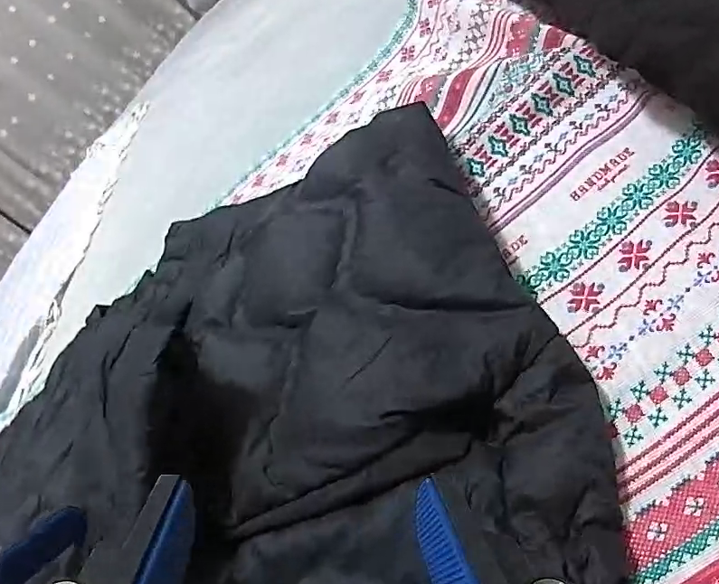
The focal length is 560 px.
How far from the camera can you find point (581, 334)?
21.5 centimetres

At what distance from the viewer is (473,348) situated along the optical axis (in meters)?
0.202

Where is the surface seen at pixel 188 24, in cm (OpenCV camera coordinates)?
(-78.5, -129.9, 237.1)

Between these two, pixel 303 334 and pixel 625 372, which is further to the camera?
pixel 303 334

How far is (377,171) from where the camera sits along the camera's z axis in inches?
11.31

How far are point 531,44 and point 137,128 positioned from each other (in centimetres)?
94.9

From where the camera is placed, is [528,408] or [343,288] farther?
[343,288]

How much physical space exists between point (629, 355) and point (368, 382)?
0.103 meters

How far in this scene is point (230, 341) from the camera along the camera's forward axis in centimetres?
28.0

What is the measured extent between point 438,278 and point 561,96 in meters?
0.152

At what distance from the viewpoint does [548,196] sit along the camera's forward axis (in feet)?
0.879

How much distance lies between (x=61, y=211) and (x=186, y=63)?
44.1cm

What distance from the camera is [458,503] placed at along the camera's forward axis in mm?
102

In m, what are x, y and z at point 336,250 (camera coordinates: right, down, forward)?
(-0.011, -0.020, 0.269)

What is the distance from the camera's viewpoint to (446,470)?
191mm

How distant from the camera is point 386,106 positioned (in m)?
0.412

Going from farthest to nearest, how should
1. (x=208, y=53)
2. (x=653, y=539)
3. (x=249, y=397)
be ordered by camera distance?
1. (x=208, y=53)
2. (x=249, y=397)
3. (x=653, y=539)

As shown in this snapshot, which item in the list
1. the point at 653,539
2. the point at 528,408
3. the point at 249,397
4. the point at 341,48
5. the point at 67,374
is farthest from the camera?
the point at 341,48

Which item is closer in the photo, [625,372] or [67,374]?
[625,372]

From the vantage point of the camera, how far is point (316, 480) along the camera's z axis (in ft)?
0.677

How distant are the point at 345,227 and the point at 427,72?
206 mm

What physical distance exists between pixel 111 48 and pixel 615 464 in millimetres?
2564

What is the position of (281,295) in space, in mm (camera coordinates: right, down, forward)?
(-38, 1, 273)
